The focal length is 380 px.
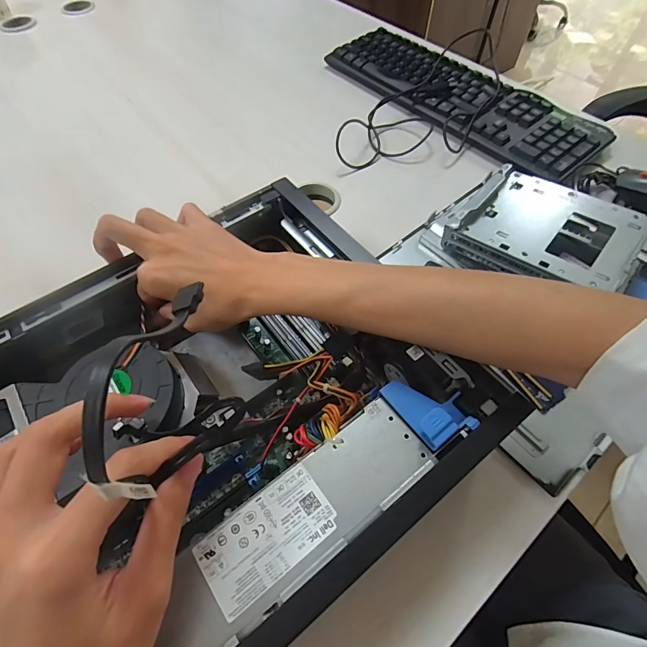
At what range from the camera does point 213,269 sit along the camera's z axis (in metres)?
0.275

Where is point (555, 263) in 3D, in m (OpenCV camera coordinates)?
(0.214, -0.055, 0.348)

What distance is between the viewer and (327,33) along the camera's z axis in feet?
2.411

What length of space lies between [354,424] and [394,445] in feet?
0.095

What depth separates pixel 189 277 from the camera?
27.4 cm

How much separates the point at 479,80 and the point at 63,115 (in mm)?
642

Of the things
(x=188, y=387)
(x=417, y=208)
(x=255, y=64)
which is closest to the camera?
(x=188, y=387)

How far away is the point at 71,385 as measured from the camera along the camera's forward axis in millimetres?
278

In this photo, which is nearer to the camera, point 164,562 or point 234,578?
point 164,562

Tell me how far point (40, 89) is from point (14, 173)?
0.236 metres

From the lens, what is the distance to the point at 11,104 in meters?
0.605

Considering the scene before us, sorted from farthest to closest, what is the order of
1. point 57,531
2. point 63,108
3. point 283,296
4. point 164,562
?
point 63,108 > point 283,296 > point 164,562 > point 57,531

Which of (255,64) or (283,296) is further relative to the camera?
(255,64)

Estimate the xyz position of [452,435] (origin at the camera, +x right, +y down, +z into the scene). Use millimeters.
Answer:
(81, 70, 237)

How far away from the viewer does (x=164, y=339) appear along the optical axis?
14.15 inches

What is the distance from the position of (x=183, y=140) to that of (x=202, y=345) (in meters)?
0.367

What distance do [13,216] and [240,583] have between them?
51.2cm

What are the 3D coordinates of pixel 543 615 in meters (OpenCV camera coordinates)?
(0.255, 0.337, 0.436)

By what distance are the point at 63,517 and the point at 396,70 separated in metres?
0.702

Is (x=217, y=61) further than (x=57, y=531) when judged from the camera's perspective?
Yes

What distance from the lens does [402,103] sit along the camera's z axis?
577 mm

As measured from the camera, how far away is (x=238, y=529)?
0.221m

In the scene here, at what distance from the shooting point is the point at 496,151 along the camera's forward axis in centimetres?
51.3
